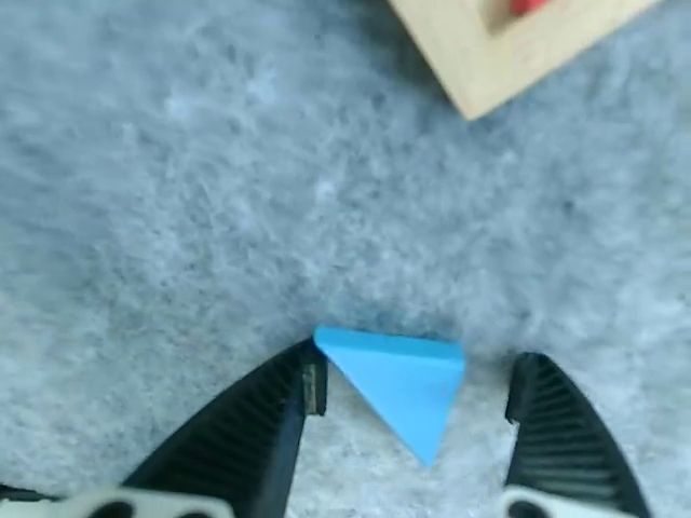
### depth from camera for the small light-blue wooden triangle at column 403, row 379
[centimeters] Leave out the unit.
11

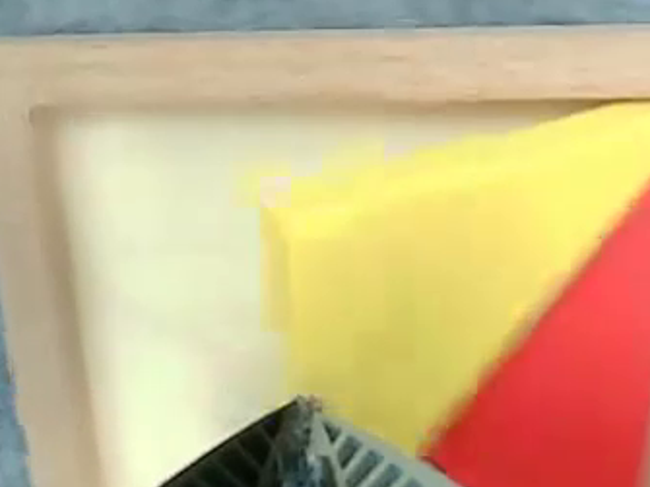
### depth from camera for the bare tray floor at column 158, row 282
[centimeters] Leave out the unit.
15

